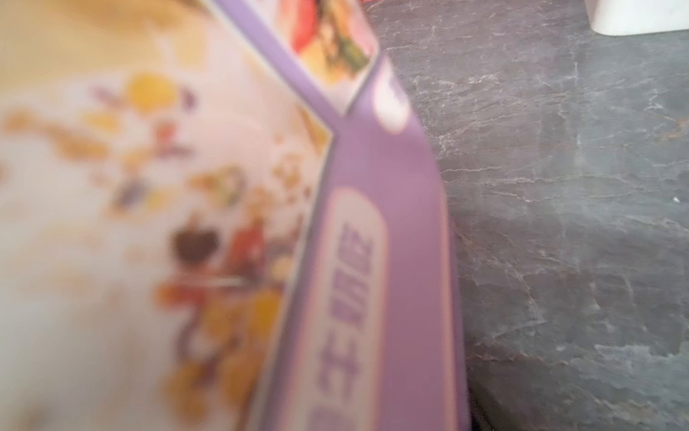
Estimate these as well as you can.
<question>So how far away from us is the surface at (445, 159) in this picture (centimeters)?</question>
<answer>23.4 centimeters</answer>
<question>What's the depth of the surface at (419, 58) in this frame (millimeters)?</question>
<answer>336 millimeters</answer>
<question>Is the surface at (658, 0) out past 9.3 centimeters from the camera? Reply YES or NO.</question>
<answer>YES</answer>
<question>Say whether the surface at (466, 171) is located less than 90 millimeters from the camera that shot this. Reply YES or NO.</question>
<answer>NO</answer>
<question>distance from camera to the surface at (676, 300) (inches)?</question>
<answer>5.4 inches</answer>
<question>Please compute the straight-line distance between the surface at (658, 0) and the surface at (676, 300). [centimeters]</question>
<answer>24.0 centimeters</answer>
